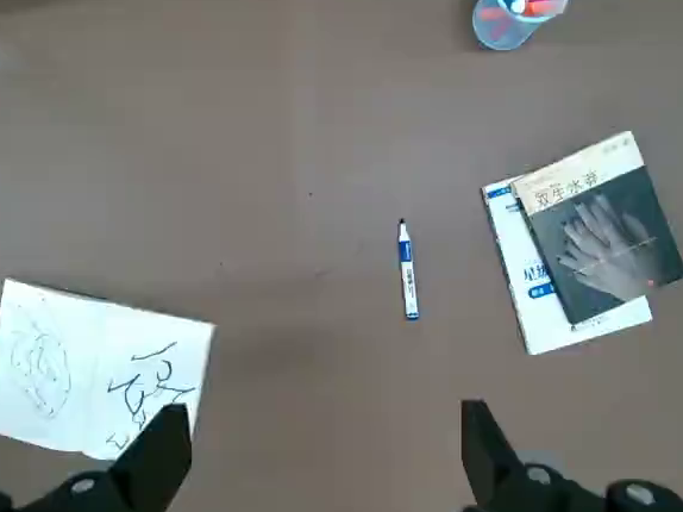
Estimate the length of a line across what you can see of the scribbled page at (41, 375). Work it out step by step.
True span ≈ 21.1 cm
Edge pixels: (28, 441), (58, 292)
Apparent span = √((58 - 28)² + (441 - 292)²) = 152 px
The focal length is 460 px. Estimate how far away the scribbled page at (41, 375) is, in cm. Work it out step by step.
Distance from the camera = focal length · true span / apparent span = 460 · 21.1 / 152 = 63.9 cm
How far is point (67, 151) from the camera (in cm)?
61.8
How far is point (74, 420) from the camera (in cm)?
62.0
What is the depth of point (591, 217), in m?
0.60
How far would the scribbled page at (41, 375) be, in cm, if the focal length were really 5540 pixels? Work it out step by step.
Distance from the camera = focal length · true span / apparent span = 5540 · 21.1 / 152 = 769.0 cm
